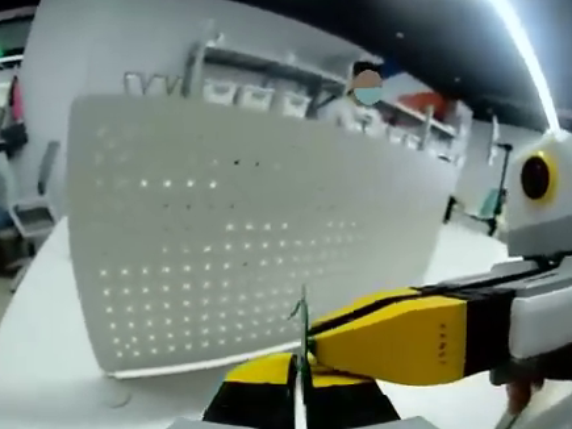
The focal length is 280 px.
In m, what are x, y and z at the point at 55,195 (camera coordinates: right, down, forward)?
(-2.106, -0.191, 1.909)

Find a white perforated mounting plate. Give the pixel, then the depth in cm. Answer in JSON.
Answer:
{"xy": [225, 229], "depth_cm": 33.1}

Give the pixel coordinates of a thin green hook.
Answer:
(304, 327)

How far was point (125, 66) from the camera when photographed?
6.676 feet

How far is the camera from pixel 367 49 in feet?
10.359

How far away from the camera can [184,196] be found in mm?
294

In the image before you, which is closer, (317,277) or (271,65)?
(317,277)

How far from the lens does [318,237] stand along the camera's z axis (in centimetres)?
41.1

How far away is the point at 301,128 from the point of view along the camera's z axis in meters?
0.341

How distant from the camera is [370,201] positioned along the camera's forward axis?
1.462 ft

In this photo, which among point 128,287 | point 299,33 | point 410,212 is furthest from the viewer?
point 299,33

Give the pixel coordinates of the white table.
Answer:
(41, 387)

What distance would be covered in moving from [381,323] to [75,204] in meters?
0.296

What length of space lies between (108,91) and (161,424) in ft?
8.877

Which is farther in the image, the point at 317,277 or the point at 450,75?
the point at 450,75

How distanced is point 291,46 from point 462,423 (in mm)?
3338

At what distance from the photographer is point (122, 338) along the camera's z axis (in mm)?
297

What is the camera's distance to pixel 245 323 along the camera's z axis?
15.38 inches

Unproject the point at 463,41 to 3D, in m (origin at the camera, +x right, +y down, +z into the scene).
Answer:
(2.011, -2.012, 2.266)

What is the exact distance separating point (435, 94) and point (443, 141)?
2.820ft
